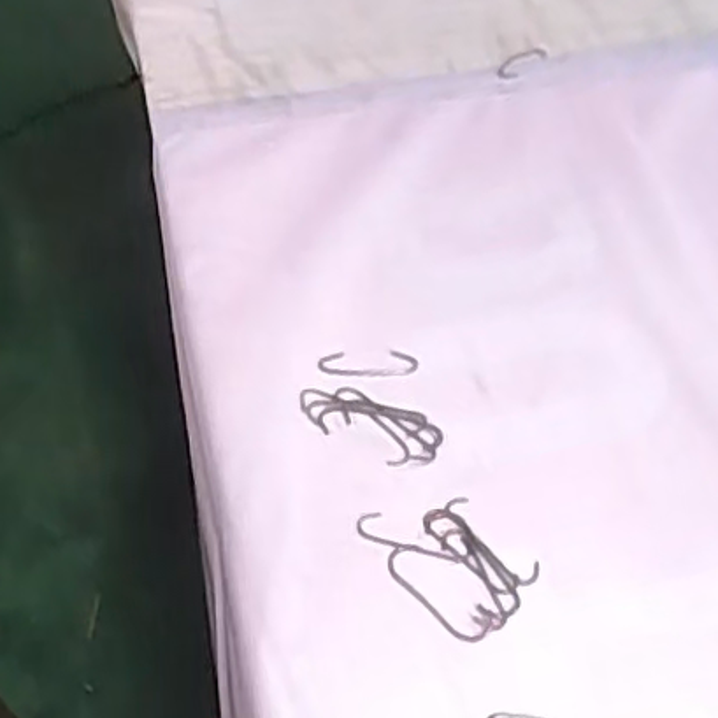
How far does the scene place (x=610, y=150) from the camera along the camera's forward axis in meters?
0.493

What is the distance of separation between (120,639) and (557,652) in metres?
0.881

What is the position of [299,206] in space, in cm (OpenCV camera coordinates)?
(-2.9, -7.1, 49.0)

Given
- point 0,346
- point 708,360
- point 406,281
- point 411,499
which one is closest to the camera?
point 411,499

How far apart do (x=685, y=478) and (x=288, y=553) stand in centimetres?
15.6

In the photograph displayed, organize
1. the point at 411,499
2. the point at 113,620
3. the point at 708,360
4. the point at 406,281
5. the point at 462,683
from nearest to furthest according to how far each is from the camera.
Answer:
the point at 462,683
the point at 411,499
the point at 708,360
the point at 406,281
the point at 113,620

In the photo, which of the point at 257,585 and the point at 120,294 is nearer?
the point at 257,585

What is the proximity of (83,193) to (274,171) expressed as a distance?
117.1 cm

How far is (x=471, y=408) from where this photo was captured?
406 mm

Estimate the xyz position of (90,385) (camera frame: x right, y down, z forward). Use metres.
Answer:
(-0.368, 0.038, 1.372)

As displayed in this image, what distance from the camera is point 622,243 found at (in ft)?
1.519

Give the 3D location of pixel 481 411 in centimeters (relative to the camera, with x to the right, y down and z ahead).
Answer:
(4.9, 2.2, 40.5)

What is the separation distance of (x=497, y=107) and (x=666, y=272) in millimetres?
130

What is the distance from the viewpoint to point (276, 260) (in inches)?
18.41

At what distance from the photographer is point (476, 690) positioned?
32.7cm

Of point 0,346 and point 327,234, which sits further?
point 0,346

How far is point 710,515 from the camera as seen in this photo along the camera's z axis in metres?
0.374

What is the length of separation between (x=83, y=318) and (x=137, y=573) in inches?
17.30

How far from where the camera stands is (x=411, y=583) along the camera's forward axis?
1.170 ft

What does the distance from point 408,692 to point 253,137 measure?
300 mm

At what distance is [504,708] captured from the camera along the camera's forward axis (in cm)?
32.3

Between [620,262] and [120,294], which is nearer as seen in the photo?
[620,262]

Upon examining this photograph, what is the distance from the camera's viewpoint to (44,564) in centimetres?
120.7
